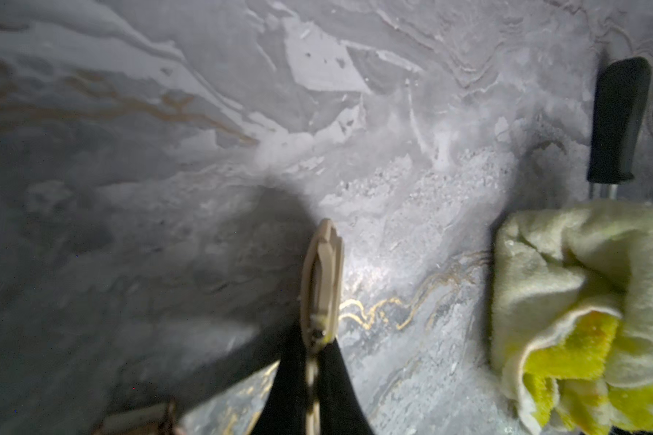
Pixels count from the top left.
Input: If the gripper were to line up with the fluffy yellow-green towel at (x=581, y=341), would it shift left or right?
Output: Right!
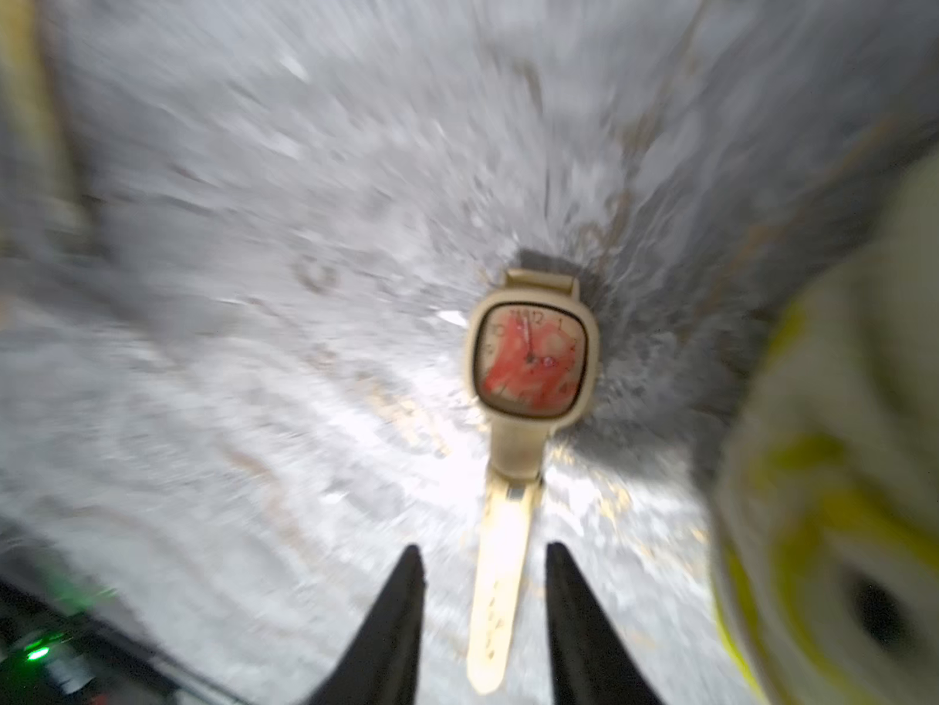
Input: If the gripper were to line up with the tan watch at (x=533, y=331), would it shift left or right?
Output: Right!
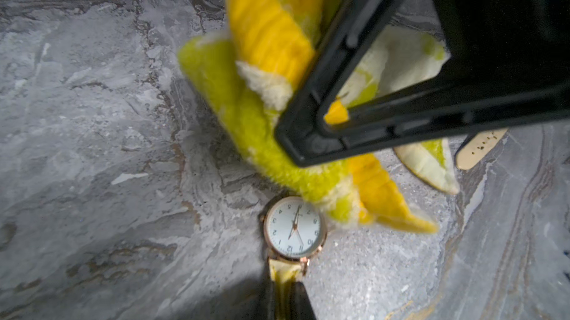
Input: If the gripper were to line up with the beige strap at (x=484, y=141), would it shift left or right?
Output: Right!
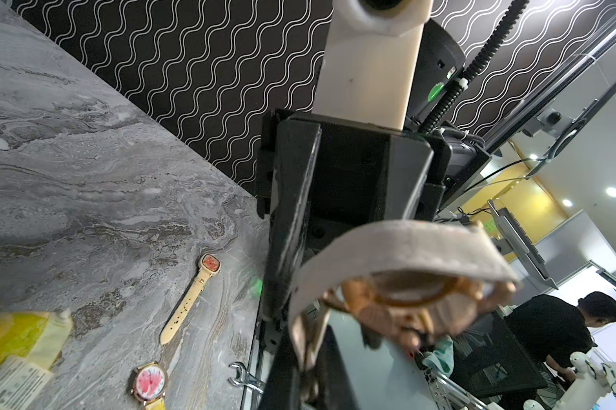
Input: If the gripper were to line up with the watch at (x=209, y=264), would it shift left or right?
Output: Left!
